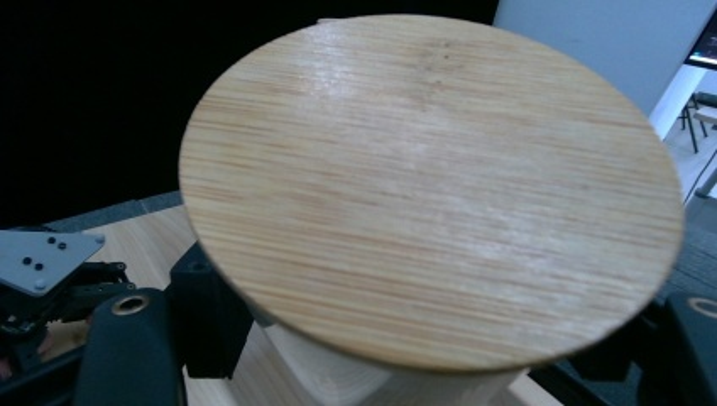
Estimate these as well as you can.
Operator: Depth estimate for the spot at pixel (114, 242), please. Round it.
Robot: ~0.47 meters
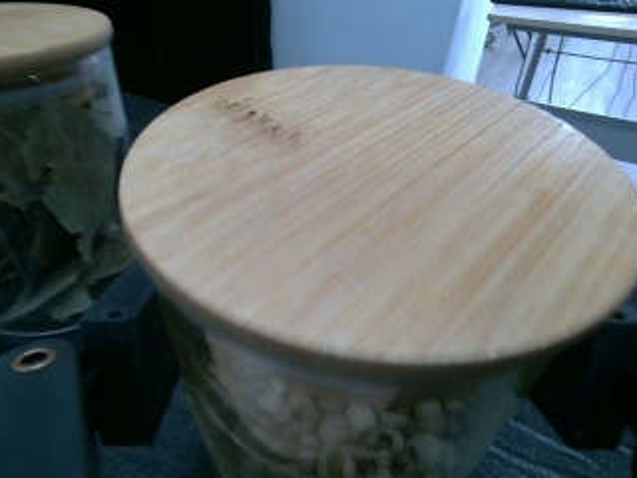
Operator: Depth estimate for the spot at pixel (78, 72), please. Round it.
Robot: ~0.11 meters
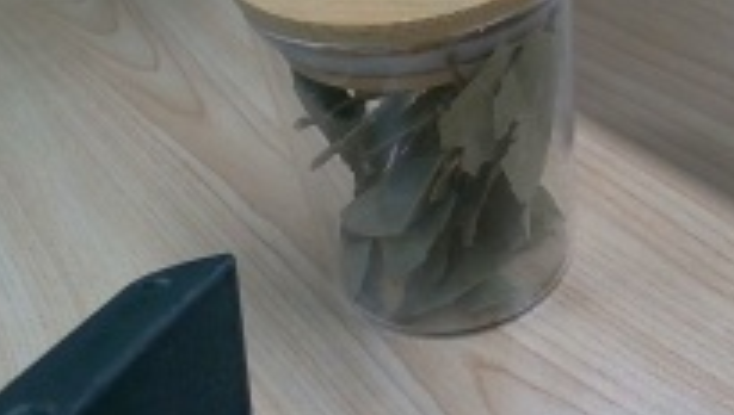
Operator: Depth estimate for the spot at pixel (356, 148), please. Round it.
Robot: ~0.15 meters
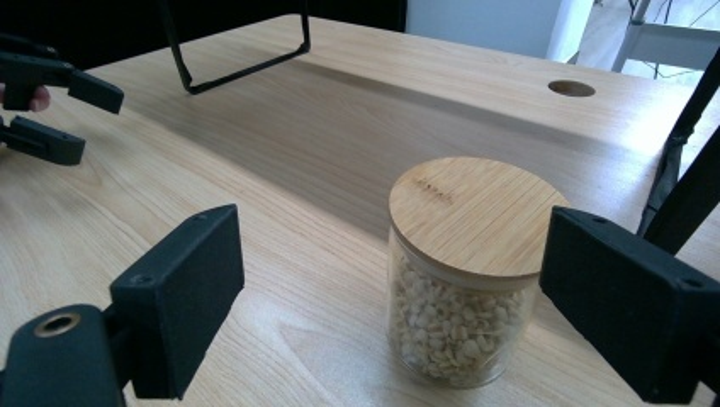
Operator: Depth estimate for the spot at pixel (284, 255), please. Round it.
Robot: ~0.23 meters
